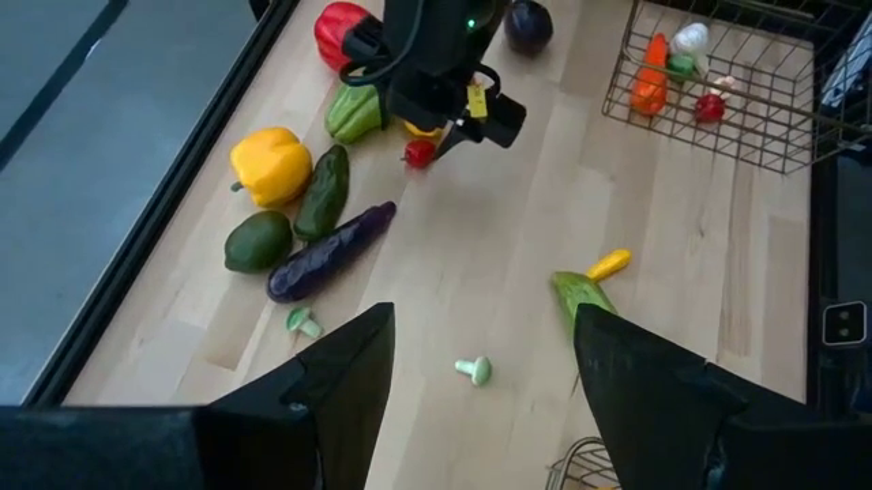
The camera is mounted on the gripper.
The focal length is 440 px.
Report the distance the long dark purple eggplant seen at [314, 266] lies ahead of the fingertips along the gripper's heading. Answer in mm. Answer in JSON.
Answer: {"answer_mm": 317}
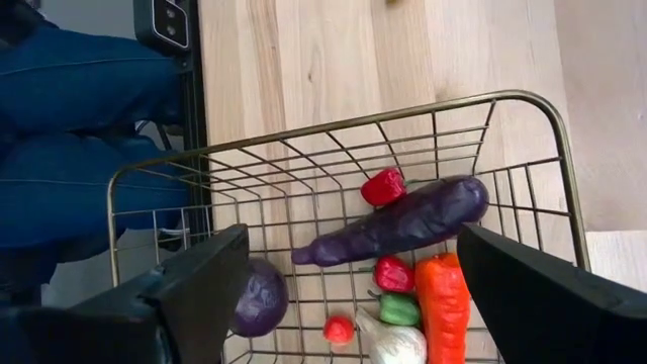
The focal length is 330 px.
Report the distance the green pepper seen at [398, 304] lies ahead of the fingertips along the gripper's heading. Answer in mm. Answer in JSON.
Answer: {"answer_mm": 127}
